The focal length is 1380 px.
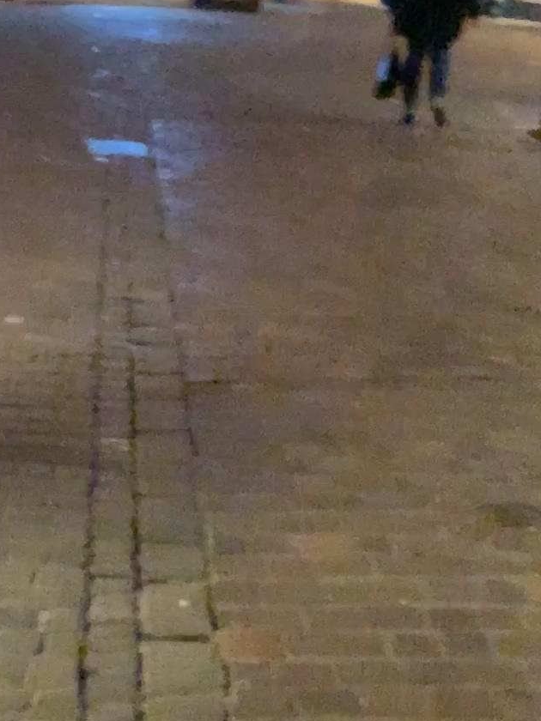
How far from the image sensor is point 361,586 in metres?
2.87

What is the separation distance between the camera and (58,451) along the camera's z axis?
11.5 ft

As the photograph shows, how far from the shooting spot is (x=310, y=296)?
5.04 m

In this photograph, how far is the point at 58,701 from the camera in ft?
7.78

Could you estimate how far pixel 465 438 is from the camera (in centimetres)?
373

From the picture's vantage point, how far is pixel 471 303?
16.6 ft

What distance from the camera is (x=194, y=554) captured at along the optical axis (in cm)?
298

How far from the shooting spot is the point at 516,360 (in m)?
4.41

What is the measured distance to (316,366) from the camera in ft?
14.0
